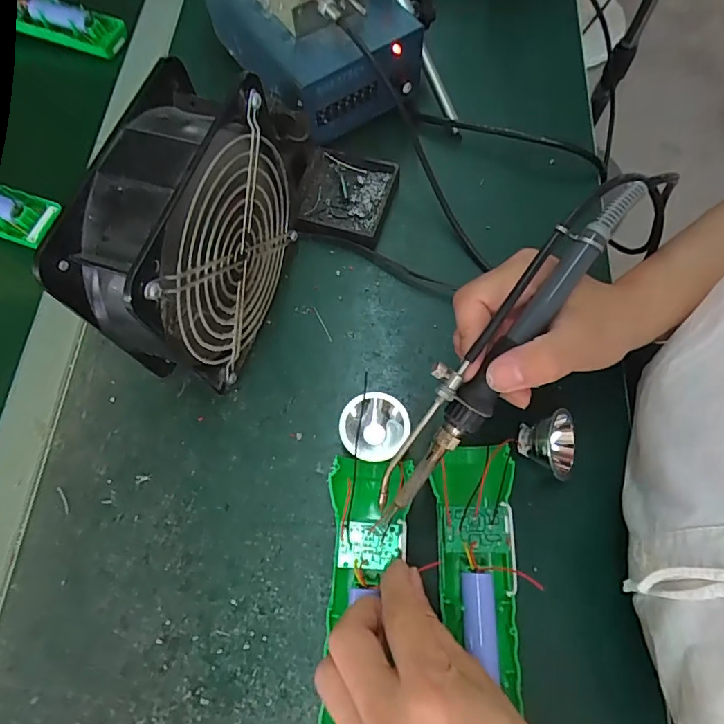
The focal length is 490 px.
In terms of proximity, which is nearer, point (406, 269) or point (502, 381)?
point (502, 381)

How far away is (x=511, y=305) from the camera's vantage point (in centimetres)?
24.8

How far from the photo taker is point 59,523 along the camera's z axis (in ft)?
1.02

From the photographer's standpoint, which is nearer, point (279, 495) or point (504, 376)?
point (504, 376)

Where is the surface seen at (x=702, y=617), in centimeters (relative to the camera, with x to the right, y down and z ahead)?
(14.8, 11.2, 21.3)

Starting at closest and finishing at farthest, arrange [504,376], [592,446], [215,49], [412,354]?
[504,376]
[592,446]
[412,354]
[215,49]

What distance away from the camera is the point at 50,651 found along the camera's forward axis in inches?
11.18

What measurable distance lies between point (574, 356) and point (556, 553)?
14.2cm

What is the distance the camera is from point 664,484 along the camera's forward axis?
0.25 m

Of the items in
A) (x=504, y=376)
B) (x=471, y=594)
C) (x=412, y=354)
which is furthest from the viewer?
(x=412, y=354)

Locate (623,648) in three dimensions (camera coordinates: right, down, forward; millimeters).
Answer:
(152, 167, 284)

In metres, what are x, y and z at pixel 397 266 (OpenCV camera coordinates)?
(0.027, -0.073, 0.369)

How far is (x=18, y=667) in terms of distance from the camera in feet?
0.92

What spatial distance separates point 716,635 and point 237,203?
0.996ft

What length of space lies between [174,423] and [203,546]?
0.273 ft

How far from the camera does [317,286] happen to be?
36.9cm

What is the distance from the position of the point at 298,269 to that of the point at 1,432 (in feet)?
0.75

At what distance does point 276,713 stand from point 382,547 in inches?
4.31

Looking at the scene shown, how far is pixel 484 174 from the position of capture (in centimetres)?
42.9

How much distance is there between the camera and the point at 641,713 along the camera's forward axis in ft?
0.89

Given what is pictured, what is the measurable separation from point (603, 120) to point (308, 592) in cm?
104.9

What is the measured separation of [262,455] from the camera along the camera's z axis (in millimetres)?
327

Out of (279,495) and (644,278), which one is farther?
(279,495)
